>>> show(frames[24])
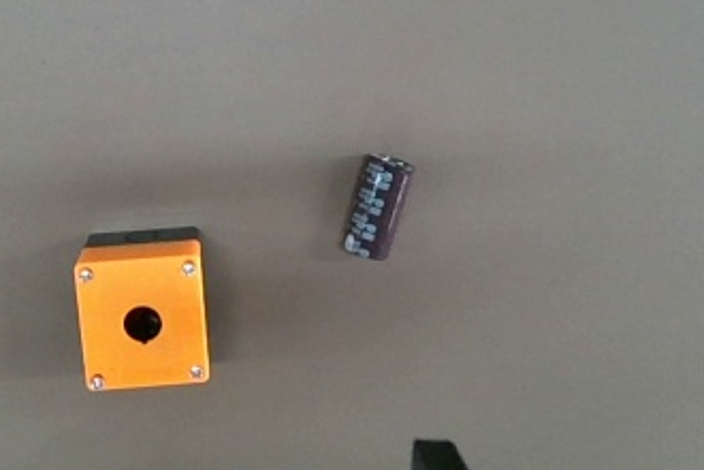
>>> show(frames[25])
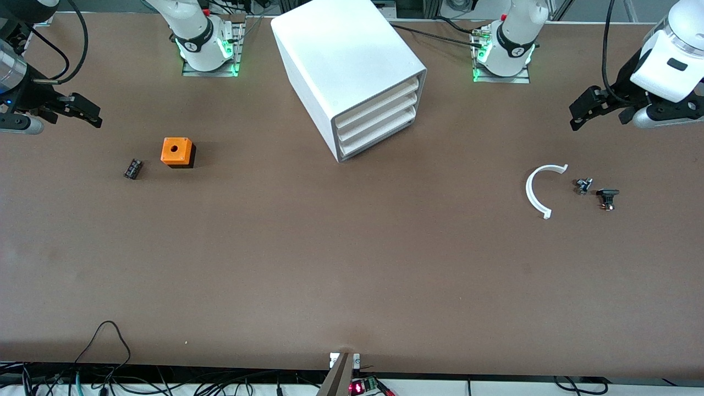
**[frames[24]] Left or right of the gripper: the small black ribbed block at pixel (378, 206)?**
right

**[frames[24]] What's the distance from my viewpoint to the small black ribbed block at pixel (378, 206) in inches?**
19.9 inches

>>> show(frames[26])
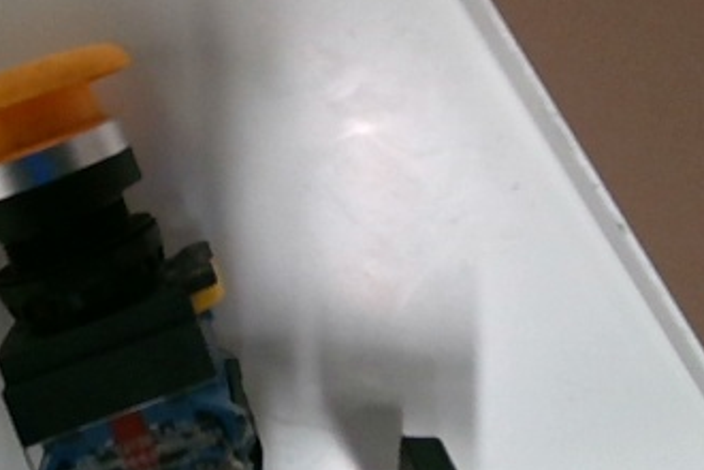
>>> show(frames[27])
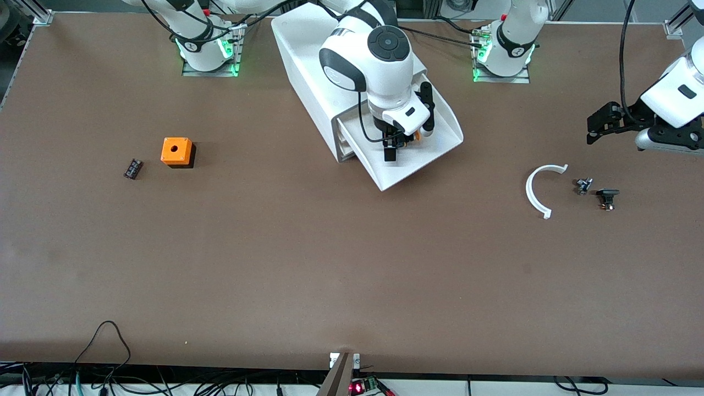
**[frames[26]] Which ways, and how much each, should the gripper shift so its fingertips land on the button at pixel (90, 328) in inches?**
left 0.5 inches, then up 1.5 inches, then back 1.2 inches

